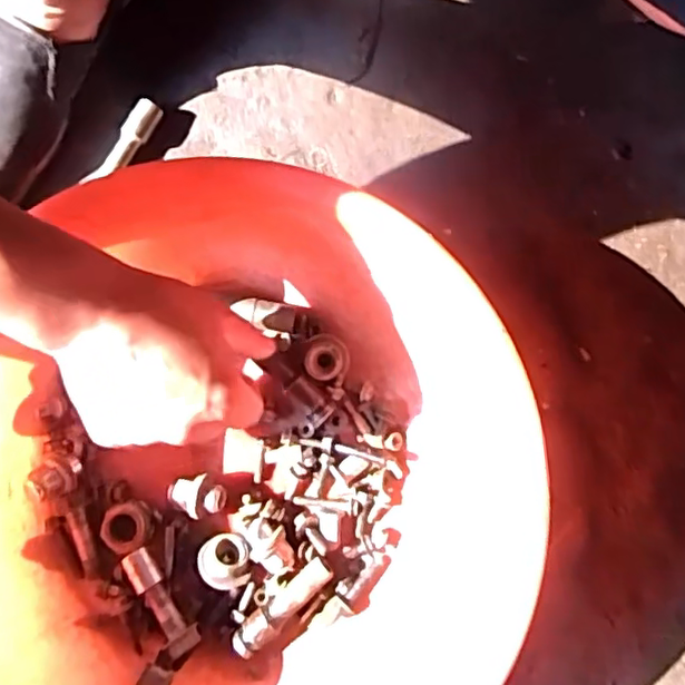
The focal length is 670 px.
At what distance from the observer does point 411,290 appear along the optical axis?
0.422m

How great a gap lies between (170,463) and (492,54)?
412 millimetres

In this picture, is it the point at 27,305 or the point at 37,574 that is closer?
the point at 27,305

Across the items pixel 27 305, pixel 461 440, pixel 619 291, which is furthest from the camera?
pixel 619 291

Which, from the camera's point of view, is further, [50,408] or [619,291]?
[619,291]

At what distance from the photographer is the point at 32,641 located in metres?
0.430

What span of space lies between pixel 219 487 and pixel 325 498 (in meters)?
0.074

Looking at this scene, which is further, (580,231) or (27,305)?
(580,231)

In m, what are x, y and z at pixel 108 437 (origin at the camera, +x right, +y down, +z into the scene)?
(-0.137, 0.055, 0.399)

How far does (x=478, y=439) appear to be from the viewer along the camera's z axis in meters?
0.428

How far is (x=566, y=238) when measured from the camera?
521 mm

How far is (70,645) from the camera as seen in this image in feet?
1.462

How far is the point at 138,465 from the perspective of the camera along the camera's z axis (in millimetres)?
476

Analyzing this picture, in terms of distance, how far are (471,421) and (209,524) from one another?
0.640 feet

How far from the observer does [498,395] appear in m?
0.407

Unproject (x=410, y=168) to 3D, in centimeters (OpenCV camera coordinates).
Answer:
(5.4, -13.9, 52.9)

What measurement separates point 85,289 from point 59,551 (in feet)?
0.730

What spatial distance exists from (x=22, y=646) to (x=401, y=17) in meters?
0.530

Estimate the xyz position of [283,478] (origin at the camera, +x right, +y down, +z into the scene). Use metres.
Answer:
(-0.042, 0.095, 0.484)

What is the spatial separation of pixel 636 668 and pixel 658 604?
45mm

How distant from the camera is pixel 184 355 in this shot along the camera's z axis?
0.374 meters

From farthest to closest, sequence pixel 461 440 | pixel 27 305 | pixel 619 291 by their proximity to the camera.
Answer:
pixel 619 291 → pixel 461 440 → pixel 27 305

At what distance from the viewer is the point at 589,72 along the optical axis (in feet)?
1.783
